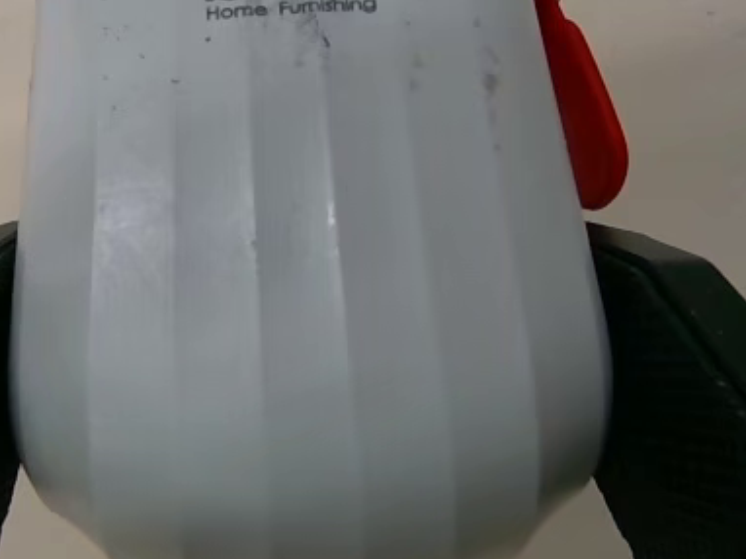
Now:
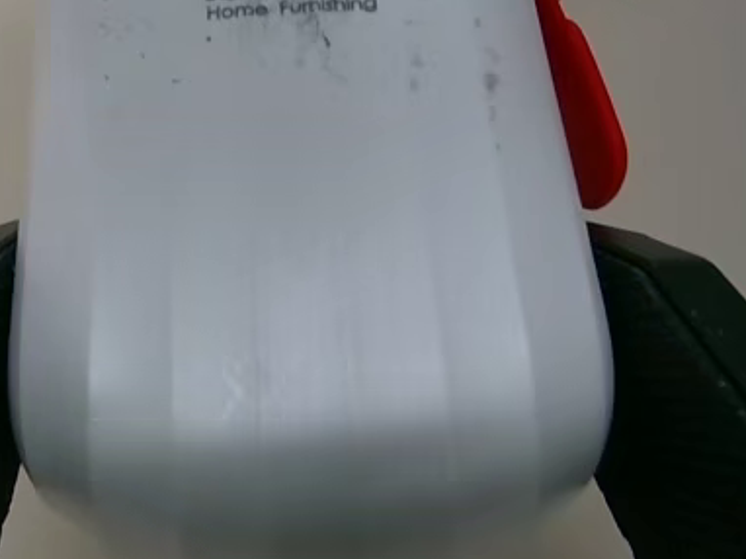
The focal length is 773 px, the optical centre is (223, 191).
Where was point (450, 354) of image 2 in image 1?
moved
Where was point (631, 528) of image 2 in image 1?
on the gripper
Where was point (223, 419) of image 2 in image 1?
moved
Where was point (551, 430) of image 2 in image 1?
moved
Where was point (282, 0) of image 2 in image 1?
moved
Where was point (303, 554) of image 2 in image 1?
moved
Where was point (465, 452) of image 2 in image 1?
moved
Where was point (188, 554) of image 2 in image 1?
on the gripper
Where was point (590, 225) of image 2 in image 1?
on the gripper
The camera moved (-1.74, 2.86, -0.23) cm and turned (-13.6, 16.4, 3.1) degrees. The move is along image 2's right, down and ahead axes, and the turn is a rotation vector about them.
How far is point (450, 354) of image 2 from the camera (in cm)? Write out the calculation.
Match in image 1: it moved, so can't triangulate
Depth by eye ~ 6.8 cm
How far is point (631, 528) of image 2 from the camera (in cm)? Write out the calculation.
Match in image 1: it moves with the camera, so can't triangulate
Depth by eye ~ 7.7 cm
